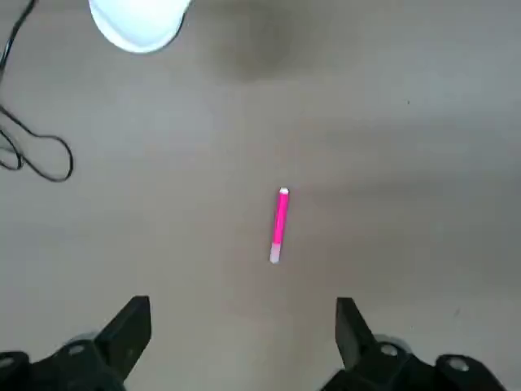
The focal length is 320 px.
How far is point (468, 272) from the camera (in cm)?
56.1
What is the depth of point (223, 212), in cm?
54.3
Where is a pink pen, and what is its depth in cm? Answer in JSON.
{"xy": [278, 225], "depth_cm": 53.3}
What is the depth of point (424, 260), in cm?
55.7
